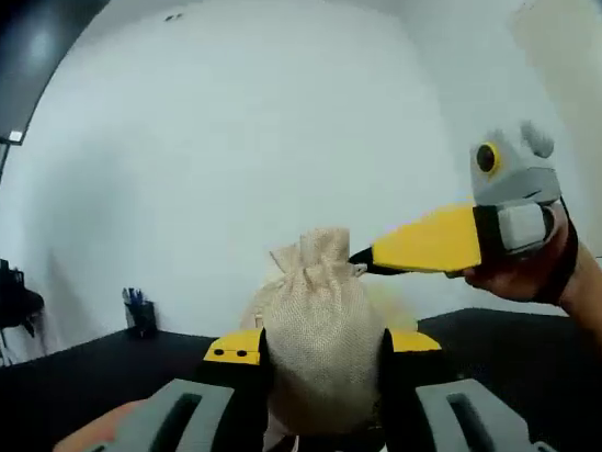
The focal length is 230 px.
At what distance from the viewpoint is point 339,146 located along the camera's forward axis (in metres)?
0.719

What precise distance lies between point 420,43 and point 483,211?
1286 mm

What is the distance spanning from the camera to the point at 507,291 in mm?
121

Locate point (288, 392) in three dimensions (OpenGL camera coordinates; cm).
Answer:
(-0.6, -7.0, -8.0)

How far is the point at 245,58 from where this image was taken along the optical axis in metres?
0.755

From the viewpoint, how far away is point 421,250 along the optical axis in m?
0.079

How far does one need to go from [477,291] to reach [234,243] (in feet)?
2.785

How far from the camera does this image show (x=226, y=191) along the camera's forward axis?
66.2 centimetres

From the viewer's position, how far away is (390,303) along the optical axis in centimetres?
56.0

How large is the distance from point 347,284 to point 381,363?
39 millimetres

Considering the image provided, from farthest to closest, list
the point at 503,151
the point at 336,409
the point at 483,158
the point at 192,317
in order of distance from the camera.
the point at 192,317
the point at 483,158
the point at 503,151
the point at 336,409

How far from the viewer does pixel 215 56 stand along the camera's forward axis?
74.7 centimetres

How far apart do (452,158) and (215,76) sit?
100.2 centimetres

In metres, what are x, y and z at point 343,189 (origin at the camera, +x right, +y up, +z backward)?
(0.130, 0.112, -0.695)

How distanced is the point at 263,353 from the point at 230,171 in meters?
0.658

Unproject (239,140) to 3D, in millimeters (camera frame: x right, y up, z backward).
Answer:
(-200, 270, -692)

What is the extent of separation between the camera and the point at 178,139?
2.212 ft

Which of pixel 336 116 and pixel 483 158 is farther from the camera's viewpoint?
pixel 336 116

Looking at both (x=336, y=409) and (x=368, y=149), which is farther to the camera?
(x=368, y=149)

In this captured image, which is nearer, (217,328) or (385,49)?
(217,328)

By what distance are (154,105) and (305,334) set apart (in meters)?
0.981

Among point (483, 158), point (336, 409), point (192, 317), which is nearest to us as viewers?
point (336, 409)

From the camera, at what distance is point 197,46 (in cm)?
75.3
